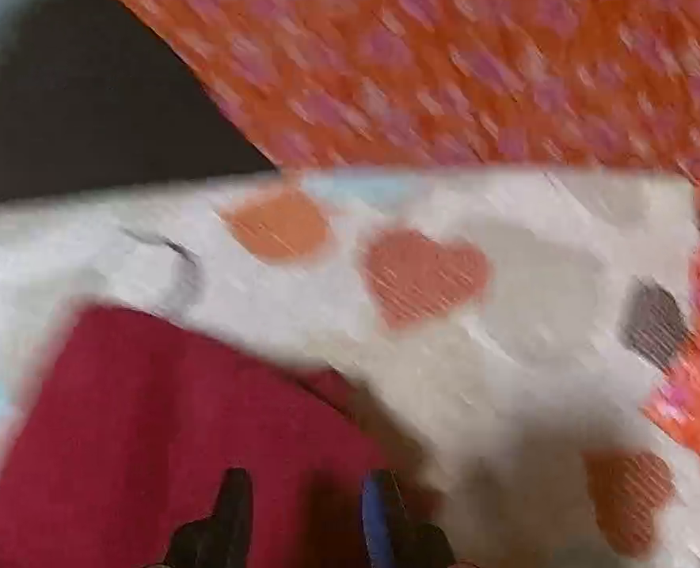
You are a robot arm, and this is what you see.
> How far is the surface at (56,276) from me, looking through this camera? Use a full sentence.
The surface at (56,276) appears at a camera distance of 36 centimeters.
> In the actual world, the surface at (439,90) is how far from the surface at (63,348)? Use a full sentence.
The surface at (439,90) and the surface at (63,348) sit about 33 centimeters from each other.
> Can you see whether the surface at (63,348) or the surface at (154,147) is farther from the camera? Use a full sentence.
Between the surface at (63,348) and the surface at (154,147), the more distant from the lens is the surface at (154,147).
